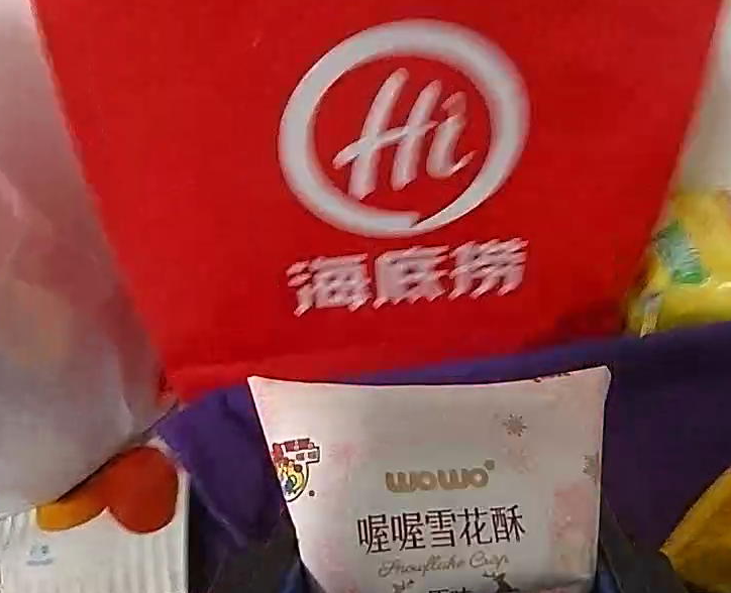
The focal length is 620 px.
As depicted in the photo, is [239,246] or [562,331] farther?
[562,331]

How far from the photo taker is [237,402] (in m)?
0.28

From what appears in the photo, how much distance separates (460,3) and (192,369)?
0.630ft

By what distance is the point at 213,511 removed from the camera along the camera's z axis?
9.60 inches

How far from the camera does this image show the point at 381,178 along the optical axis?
0.22m

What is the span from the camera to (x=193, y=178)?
209 mm

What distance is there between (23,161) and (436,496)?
0.28 metres

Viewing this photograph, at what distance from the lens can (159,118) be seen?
0.19 meters

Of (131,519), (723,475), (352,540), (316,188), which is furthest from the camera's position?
(131,519)

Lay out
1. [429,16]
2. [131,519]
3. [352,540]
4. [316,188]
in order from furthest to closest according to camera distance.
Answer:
[131,519], [316,188], [429,16], [352,540]

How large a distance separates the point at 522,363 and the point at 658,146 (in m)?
0.12

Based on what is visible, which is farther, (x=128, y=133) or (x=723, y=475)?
(x=723, y=475)

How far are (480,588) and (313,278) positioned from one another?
0.581ft

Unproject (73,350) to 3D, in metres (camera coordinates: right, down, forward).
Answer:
(-0.132, 0.022, 0.258)

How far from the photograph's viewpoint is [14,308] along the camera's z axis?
0.747 feet

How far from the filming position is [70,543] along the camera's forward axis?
264 millimetres

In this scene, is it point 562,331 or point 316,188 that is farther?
point 562,331

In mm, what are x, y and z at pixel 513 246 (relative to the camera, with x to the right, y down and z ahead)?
(60, -21, 249)

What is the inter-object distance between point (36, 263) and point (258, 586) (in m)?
0.21

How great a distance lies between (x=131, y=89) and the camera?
181 mm

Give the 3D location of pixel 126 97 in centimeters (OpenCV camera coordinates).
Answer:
(-7.8, -6.4, 18.2)

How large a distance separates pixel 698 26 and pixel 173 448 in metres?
0.27

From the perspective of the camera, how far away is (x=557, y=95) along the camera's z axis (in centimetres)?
20.1
